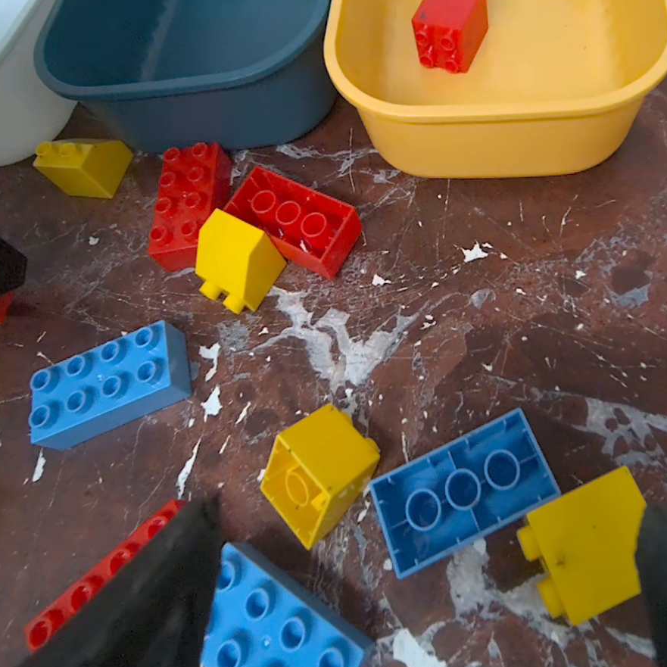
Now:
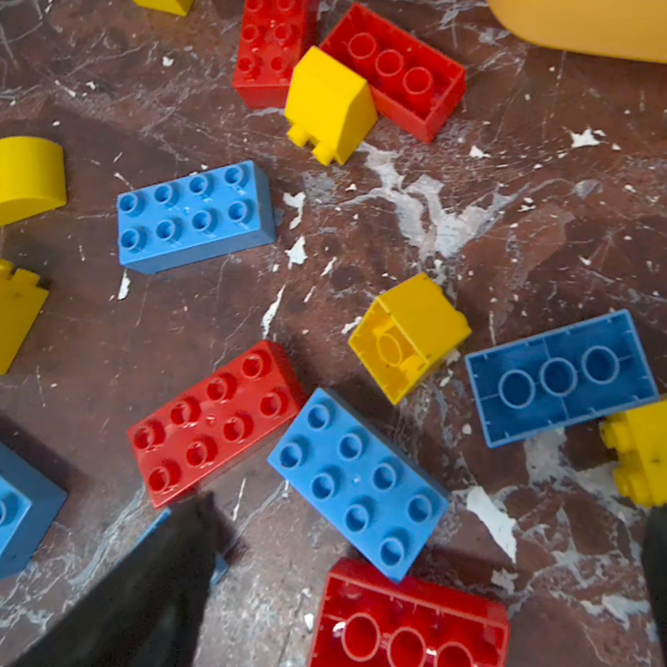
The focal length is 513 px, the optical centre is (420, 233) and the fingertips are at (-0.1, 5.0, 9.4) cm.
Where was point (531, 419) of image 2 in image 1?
[441, 540]
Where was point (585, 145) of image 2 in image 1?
[476, 258]
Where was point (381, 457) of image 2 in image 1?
[290, 610]
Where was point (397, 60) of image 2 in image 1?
[295, 210]
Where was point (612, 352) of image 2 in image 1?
[512, 454]
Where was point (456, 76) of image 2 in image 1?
[347, 216]
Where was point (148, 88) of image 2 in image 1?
[74, 267]
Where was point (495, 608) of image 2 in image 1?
out of view
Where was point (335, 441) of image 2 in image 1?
[241, 600]
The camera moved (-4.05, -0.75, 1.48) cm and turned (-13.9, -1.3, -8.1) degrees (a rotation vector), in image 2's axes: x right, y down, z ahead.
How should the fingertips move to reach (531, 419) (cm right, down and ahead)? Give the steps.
Match in image 1: (441, 540)
Lens distortion: small
With the camera's turn undone = (441, 540) rotated by (13.9, 1.3, 8.1) degrees = (419, 391)
Shift in x = 419 - 531 = -112 px
Pixels from centre = 419 - 420 = -1 px
Depth = (focal length * move right - pixels from centre * move ahead) / shift = (513 * (-4.05) - (-1) * 1.48) / (-112) = (-2077.65 - (-1.48)) / (-112) = -2076.17 / (-112) = 18.5 cm
Right of the camera: about 4.0 cm
Down from the camera: about 6.3 cm
From the fingertips = (right, down, depth) - fingertips = (4.0, 6.3, 18.5) - (-0.1, 5.0, 9.4) = (4.1, 1.3, 9.1) cm
Would closing now pinch that exact spot? no
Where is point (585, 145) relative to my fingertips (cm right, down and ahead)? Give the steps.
Match in image 1: (476, 258)
Lens distortion: small
With the camera's turn undone = (476, 258) rotated by (13.9, 1.3, 8.1) degrees = (494, 141)
Shift in x = 494 - 585 = -91 px
Pixels from centre = 494 - 420 = 74 px
Depth = (focal length * move right - pixels from centre * move ahead) / shift = (513 * (-4.05) - 74 * 1.48) / (-91) = (-2077.65 - 109.52) / (-91) = -2187.17 / (-91) = 24.0 cm
Right of the camera: about 7.8 cm
Down from the camera: about -3.9 cm
From the fingertips = (right, down, depth) - fingertips = (7.8, -3.9, 24.0) - (-0.1, 5.0, 9.4) = (7.9, -8.9, 14.6) cm
Would closing now pinch that exact spot? no
